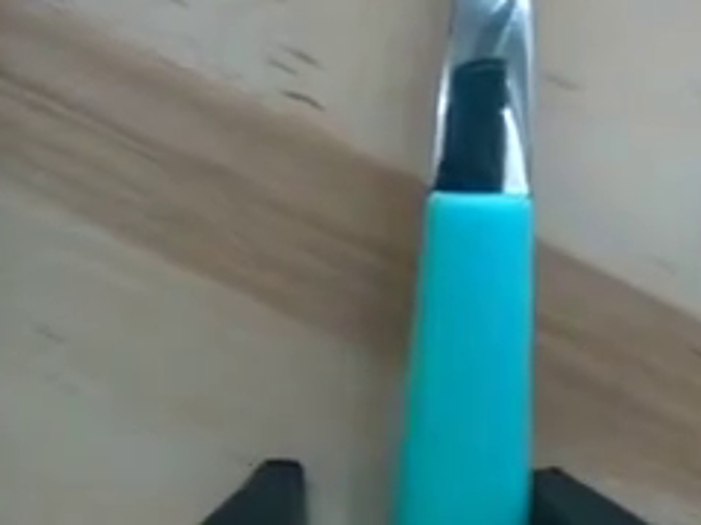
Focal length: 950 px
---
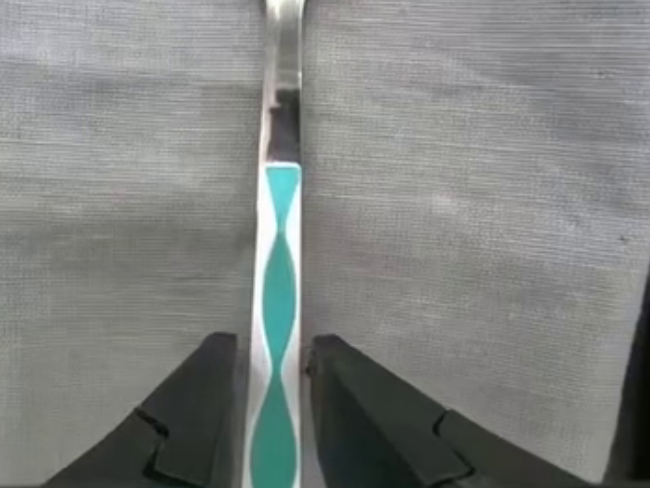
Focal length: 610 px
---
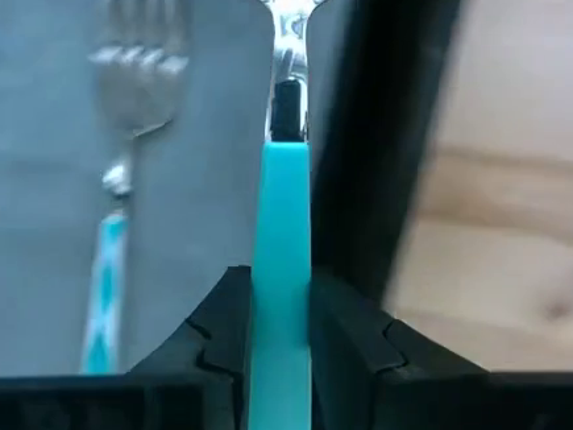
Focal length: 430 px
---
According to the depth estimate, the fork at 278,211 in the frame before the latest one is 103 mm from the camera.
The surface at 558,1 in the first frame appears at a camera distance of 96 mm.
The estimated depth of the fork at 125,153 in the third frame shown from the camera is 135 mm.
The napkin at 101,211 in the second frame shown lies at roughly 104 mm from the camera.
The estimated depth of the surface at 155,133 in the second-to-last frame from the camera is 103 mm.
